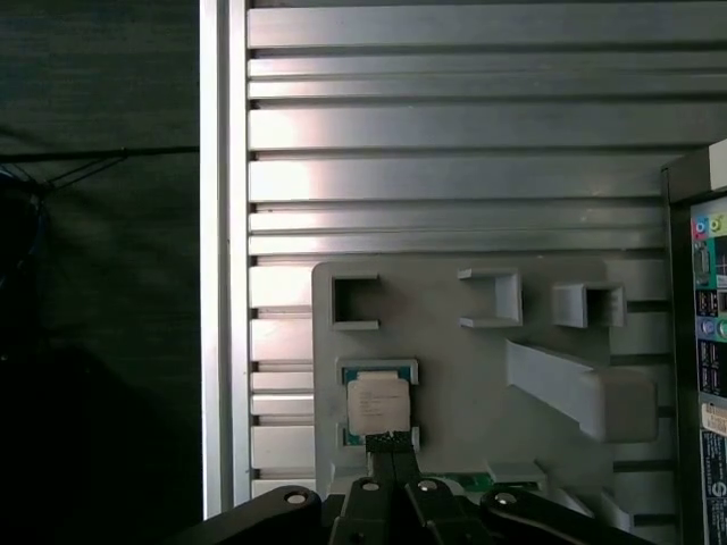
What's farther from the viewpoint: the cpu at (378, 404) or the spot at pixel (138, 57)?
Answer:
the spot at pixel (138, 57)
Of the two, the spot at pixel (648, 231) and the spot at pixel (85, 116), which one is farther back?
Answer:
the spot at pixel (85, 116)
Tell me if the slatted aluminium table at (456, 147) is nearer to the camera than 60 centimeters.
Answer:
yes
